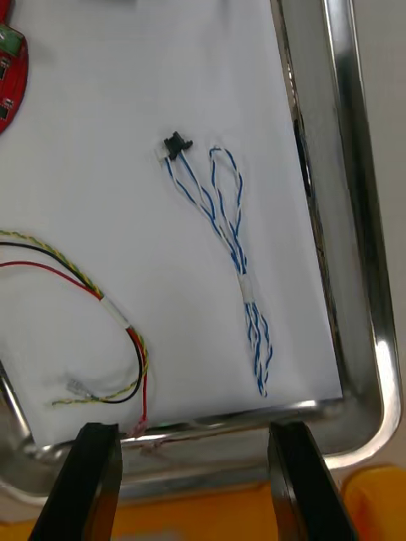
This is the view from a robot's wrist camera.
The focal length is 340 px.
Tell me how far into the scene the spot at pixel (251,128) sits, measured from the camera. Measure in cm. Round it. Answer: 17
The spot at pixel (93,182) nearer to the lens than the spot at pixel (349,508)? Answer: yes
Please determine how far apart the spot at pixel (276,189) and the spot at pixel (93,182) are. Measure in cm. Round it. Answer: 10
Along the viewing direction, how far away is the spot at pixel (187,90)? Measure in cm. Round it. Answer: 17
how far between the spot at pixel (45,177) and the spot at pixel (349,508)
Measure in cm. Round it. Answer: 29
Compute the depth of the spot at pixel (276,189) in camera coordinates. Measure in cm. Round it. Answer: 18
